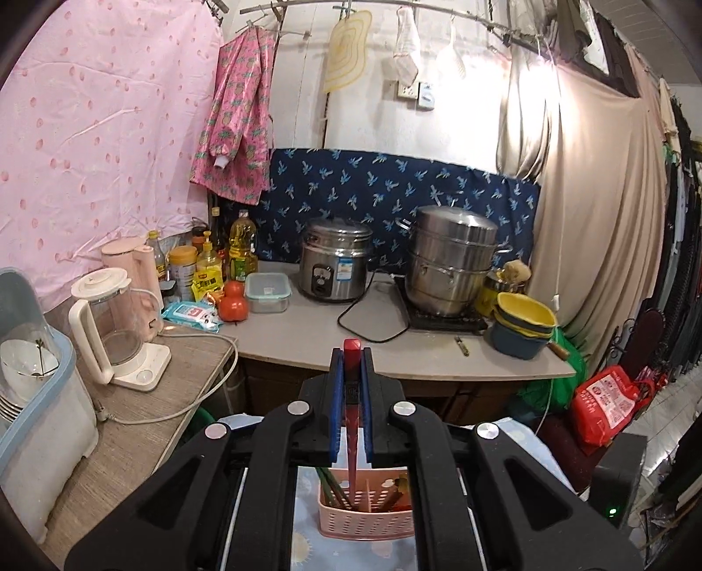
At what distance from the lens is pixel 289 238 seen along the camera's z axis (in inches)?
46.00

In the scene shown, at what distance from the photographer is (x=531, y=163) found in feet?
3.029

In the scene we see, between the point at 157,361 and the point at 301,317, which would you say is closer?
the point at 157,361

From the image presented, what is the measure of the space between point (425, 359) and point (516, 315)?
29.9cm

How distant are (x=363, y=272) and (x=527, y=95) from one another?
43.05 inches

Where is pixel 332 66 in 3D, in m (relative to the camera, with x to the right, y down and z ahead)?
(-0.074, -0.846, 0.789)

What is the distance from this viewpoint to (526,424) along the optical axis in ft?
2.848

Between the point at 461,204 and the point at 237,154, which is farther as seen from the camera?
the point at 461,204

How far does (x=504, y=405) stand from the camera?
2.840 ft

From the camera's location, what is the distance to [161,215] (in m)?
0.754

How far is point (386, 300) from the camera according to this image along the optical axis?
1.012 metres

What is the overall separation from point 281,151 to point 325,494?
1.112m

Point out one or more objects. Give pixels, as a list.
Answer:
- kettle (114, 321)
- pink divided basket (364, 525)
- red chopstick (352, 444)

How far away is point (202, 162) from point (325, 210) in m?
0.532

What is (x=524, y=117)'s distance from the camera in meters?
0.831

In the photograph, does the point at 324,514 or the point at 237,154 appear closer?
the point at 324,514

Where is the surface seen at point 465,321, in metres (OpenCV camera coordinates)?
(0.375, 0.119, 0.828)

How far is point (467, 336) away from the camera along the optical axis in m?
0.827
